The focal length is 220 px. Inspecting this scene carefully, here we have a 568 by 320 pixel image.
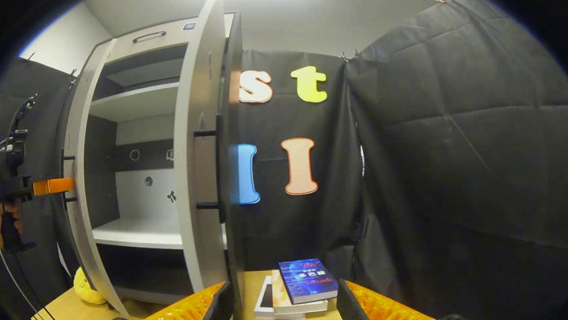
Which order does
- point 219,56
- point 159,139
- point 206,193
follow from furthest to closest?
point 159,139 > point 219,56 > point 206,193

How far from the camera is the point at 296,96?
3.706 ft

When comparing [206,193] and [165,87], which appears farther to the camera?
[165,87]

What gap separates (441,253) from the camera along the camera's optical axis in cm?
50.5

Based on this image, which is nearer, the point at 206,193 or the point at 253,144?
the point at 206,193

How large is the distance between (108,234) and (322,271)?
2.455ft

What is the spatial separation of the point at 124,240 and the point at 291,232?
0.802m

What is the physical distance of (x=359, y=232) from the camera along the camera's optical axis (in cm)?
100.9

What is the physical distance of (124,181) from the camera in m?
0.658

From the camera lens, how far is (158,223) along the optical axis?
609mm

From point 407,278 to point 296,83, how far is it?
122.3 centimetres

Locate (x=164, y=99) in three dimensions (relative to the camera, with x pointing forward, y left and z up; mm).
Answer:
(535, 343, 218)

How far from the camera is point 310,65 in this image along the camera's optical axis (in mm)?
1171

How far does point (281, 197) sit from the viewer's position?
3.427ft

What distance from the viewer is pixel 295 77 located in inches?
44.98

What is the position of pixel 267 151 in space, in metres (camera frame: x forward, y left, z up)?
(1.061, 0.083, 0.050)

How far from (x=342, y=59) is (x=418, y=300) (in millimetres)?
1503

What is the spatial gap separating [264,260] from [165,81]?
1.065 metres

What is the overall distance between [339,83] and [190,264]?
4.093 feet

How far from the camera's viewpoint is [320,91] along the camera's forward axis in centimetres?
115.4

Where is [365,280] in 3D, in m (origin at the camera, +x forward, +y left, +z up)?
(0.864, -0.424, -0.673)

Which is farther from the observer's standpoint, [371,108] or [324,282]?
[371,108]

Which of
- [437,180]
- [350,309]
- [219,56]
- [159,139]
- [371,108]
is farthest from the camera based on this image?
[371,108]
